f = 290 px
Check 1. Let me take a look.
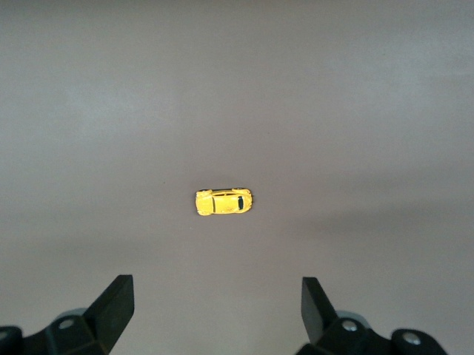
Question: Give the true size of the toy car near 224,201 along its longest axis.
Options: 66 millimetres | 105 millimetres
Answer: 105 millimetres

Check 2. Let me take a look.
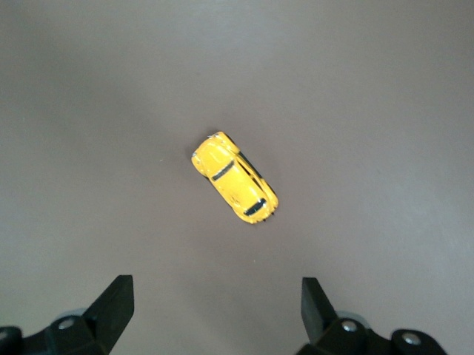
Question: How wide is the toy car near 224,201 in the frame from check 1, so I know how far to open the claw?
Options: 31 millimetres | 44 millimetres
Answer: 44 millimetres

